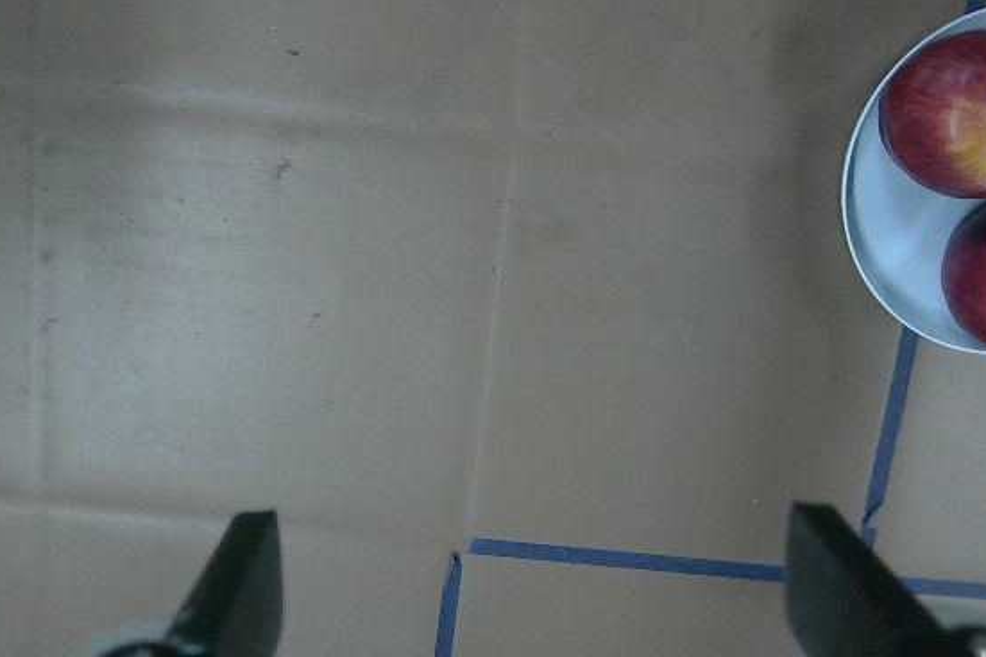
### What's the distance from the claw tips to the apple at 958,102 (cm)?
~32.1 centimetres

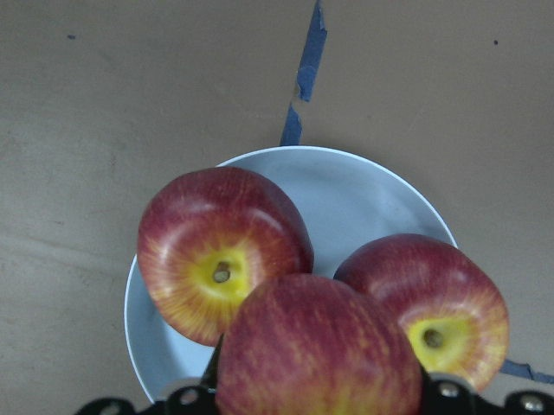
### What's the distance from the claw tips to the apple at 222,231 (cm)?
~5.9 centimetres

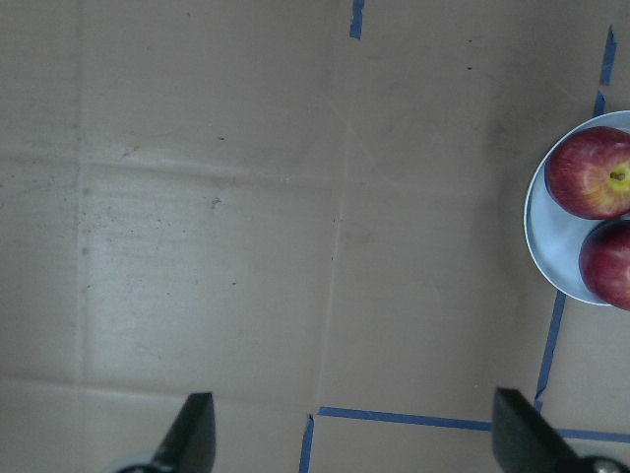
### What's the distance from the claw tips to the apple at 587,169 (cm)?
~31.9 centimetres

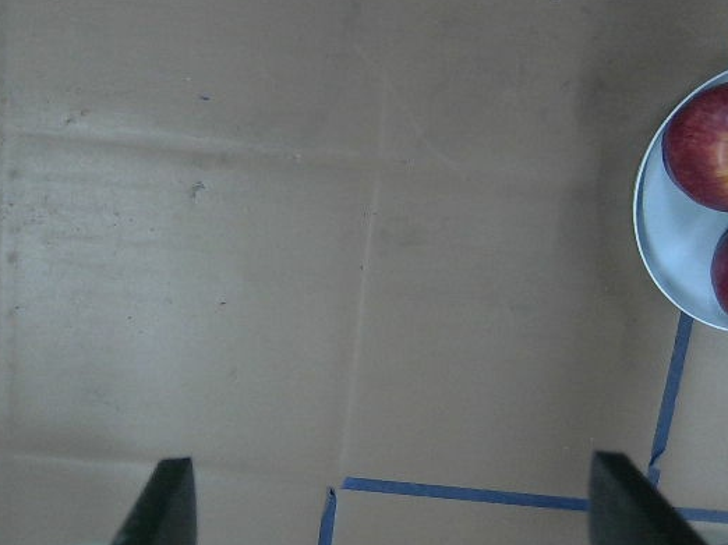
### What's the distance from the claw tips to the apple at 723,140 (cm)?
~32.0 centimetres

